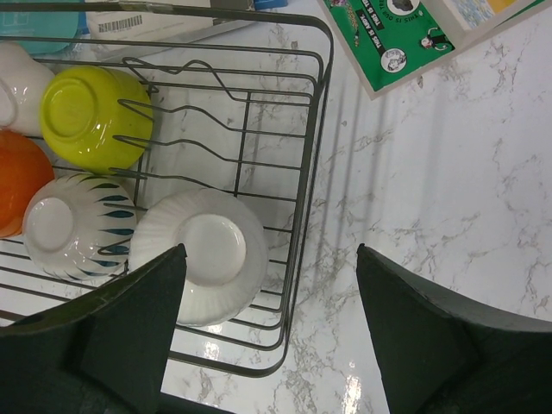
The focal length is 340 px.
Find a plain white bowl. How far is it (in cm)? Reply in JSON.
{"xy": [221, 235], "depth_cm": 24.8}
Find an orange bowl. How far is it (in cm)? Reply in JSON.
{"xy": [26, 168], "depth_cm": 34.3}
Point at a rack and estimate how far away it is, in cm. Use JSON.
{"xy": [238, 124], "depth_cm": 35.5}
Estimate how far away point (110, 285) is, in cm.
10.0
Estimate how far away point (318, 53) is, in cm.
34.1
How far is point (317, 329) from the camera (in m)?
0.332
